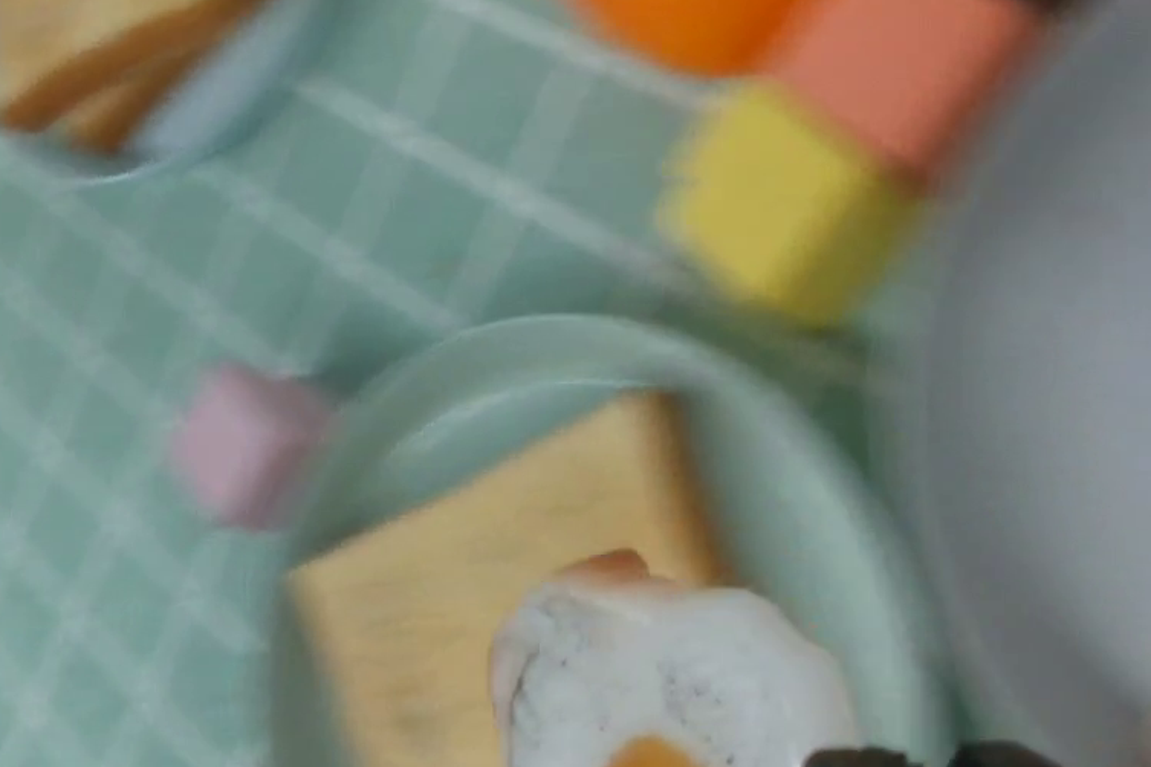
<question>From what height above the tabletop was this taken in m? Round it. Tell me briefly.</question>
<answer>The camera is at 0.30 m.</answer>
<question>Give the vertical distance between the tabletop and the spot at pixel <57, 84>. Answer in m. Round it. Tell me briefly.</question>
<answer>It's 0.04 m up.</answer>
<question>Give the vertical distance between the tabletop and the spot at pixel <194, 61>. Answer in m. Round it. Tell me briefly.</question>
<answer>Its height is 0.02 m.</answer>
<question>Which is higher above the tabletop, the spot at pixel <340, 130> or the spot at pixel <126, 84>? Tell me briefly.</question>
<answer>It's the spot at pixel <126, 84>.</answer>
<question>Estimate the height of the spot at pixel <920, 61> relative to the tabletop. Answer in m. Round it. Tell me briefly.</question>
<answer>It's 0.03 m up.</answer>
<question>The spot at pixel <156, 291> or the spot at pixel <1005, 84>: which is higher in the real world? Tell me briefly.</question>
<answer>It's the spot at pixel <1005, 84>.</answer>
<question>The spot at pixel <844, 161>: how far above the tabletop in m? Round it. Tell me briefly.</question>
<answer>Its height is 0.04 m.</answer>
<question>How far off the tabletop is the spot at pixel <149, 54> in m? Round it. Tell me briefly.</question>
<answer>Its height is 0.03 m.</answer>
